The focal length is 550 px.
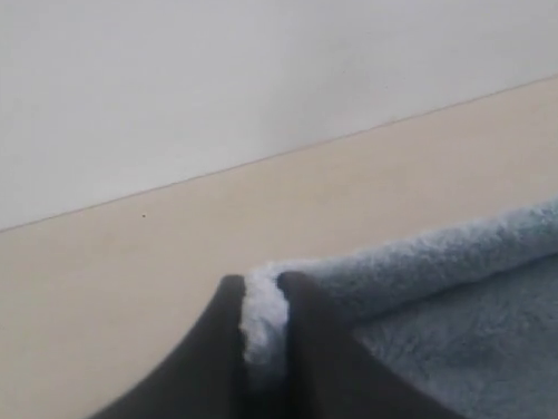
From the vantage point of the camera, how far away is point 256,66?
2.214ft

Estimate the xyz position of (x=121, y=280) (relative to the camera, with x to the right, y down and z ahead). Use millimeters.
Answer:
(-189, 85, 659)

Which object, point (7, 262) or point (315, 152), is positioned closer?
point (7, 262)

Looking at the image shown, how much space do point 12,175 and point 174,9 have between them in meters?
0.295

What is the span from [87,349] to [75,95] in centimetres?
28.8

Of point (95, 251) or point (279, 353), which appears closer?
point (279, 353)

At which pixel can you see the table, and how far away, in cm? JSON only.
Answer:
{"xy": [72, 318], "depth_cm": 63.0}

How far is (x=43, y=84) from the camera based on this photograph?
23.89 inches

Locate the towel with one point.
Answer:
(463, 307)

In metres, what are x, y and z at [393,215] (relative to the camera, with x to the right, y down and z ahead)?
(0.143, 0.007, 0.690)

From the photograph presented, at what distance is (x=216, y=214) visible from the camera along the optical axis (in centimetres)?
72.0

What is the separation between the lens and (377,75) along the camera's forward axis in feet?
2.435

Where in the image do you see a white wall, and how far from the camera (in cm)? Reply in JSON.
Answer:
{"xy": [184, 64], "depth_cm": 64.2}

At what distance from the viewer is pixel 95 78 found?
2.038ft

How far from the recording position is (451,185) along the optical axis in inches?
28.18

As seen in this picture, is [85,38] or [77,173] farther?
[77,173]

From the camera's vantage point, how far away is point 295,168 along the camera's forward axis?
0.767 metres

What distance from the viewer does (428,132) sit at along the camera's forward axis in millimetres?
793

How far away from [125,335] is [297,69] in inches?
15.08

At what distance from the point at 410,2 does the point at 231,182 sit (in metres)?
0.325
